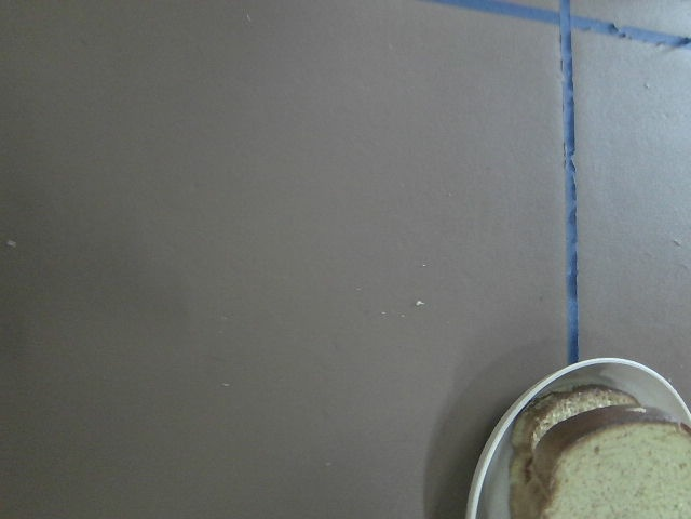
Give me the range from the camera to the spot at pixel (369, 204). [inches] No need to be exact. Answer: 12 inches
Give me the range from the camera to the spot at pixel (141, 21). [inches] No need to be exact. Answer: 11 inches
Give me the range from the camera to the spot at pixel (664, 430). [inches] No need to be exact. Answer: 11 inches
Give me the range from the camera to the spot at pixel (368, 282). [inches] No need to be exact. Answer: 12 inches
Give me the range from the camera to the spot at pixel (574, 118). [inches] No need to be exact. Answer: 14 inches
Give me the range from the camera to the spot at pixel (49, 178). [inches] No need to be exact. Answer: 10 inches
